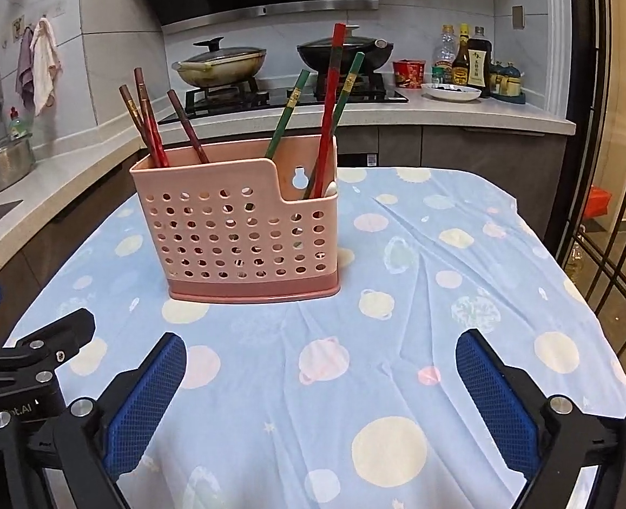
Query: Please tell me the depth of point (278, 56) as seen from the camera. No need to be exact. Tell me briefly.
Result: Around 120 cm.
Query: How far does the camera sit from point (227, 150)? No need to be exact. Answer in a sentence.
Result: I'd estimate 31 cm.
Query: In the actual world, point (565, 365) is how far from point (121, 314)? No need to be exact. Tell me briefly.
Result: ~44 cm
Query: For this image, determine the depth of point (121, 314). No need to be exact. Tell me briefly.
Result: Depth: 32 cm.
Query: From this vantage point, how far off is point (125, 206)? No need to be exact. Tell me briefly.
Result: Estimated at 55 cm.
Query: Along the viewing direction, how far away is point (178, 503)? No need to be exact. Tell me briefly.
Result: 16 cm.
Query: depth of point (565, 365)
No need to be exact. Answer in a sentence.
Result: I'd say 22 cm.
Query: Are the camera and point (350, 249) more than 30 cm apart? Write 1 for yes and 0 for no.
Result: 1
